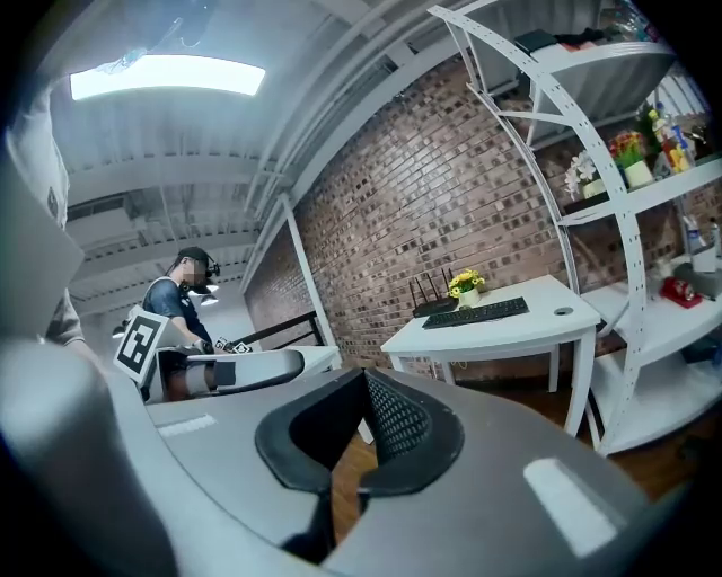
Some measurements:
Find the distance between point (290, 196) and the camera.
2.05 m.
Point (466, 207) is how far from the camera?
0.88 m.
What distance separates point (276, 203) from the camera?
2.04 m.
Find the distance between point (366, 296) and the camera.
1.58 m.
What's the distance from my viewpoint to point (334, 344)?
1.90 m.
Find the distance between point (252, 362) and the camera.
0.12 m.
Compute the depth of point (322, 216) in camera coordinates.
1.76 m.
